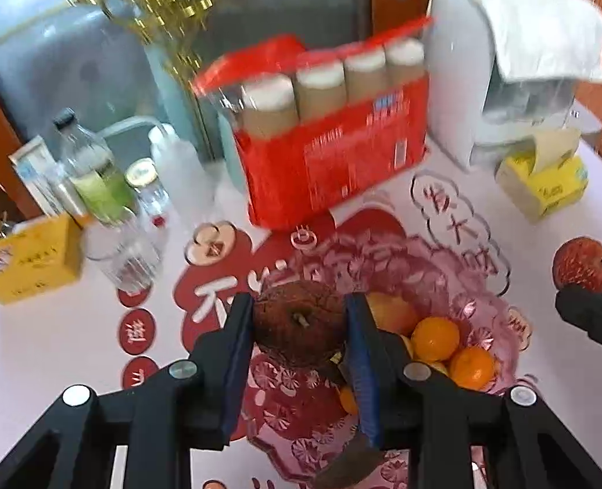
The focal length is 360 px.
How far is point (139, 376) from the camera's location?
37.5 centimetres

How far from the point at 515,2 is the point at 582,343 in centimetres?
43.5

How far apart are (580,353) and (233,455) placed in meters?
0.426

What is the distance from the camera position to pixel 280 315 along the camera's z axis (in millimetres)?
108

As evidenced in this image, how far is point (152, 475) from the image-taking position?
4.8 centimetres

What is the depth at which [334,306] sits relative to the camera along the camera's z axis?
0.111 meters

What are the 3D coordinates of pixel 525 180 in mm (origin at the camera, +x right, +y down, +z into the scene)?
(323, -85, 436)

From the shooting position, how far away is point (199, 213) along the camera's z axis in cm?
50.5

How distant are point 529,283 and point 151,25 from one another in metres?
0.616

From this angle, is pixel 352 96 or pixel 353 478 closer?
pixel 353 478

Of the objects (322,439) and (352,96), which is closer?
(322,439)

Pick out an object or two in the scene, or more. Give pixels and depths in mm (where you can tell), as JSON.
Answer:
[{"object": "pink glass fruit bowl", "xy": [476, 302]}, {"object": "dark banana", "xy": [348, 462], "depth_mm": 244}, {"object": "cloth", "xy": [511, 64], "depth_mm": 318}, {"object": "dark brown wrinkled apple", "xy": [299, 323], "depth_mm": 108}, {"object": "yellow tissue box", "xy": [543, 183], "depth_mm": 425}, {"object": "red apple", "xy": [581, 265], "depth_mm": 121}]

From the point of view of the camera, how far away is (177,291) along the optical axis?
1.441 ft

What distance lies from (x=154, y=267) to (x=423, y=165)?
1.408 ft

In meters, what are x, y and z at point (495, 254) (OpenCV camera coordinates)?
(0.262, 0.017, 0.432)

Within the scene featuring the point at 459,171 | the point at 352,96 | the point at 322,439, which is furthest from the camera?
the point at 459,171

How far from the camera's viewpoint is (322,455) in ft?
0.950

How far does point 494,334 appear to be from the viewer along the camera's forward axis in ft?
1.035
